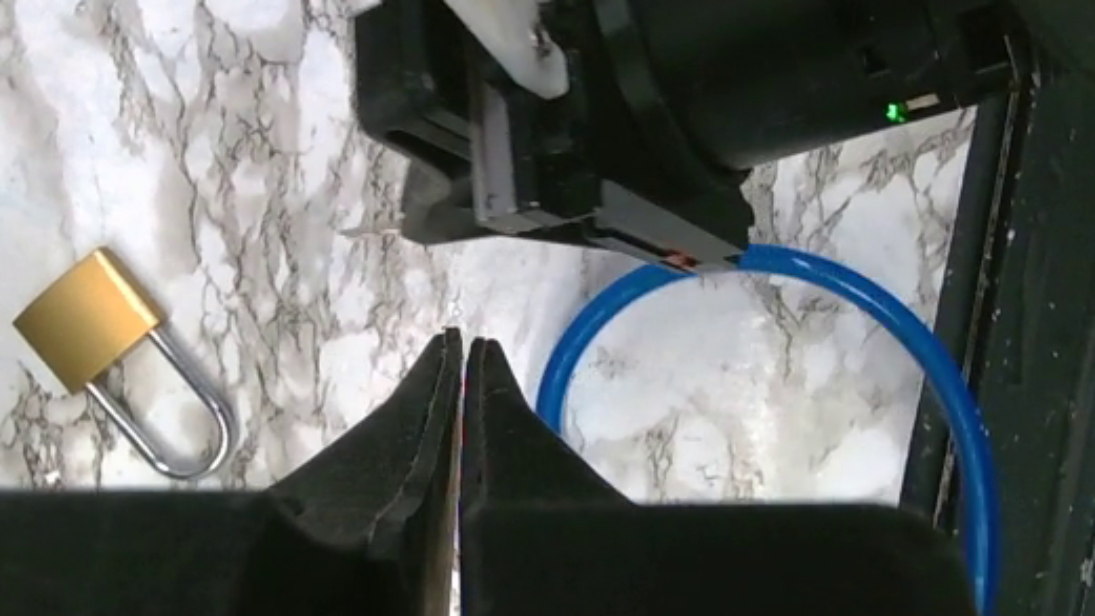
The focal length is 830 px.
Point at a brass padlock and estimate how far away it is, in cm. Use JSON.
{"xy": [97, 312], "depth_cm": 37.8}
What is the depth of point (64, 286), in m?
0.378
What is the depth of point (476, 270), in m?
0.381
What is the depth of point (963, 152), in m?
0.364
